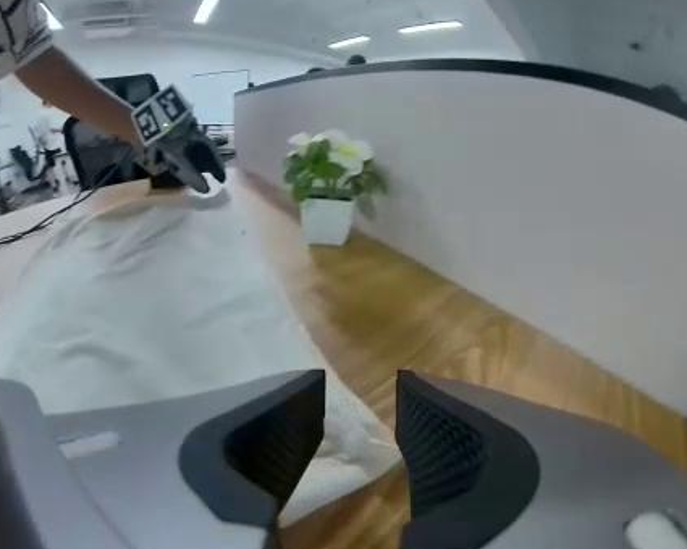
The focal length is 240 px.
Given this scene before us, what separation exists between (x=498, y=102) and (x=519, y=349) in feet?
0.771

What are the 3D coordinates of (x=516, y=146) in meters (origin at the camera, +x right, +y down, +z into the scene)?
(0.159, -0.117, 0.176)

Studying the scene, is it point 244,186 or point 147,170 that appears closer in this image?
point 147,170

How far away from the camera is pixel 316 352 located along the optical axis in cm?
18.4

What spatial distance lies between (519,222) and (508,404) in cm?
19.7

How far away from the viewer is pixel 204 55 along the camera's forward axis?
3.683 meters

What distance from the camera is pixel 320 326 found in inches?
8.19

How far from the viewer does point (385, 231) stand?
34.3 centimetres

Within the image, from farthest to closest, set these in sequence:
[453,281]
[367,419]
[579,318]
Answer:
[453,281]
[579,318]
[367,419]

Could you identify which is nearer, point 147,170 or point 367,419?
point 367,419

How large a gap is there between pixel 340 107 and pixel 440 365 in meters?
0.372

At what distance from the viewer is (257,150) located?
600mm

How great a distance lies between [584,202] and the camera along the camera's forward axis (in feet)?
0.482

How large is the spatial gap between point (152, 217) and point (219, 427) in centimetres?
42.6

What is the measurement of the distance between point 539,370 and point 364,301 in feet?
0.570

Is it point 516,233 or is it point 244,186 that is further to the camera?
point 244,186

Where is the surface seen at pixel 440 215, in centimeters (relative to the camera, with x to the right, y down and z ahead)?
(11.3, -6.8, 26.6)

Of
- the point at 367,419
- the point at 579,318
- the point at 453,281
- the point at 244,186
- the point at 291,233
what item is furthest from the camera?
the point at 244,186

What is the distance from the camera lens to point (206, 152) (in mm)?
421

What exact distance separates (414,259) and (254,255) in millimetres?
205

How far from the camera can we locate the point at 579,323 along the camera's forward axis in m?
0.177

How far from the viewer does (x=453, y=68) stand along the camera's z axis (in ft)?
0.619

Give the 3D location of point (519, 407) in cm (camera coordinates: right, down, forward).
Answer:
(5.9, 4.7, 6.6)
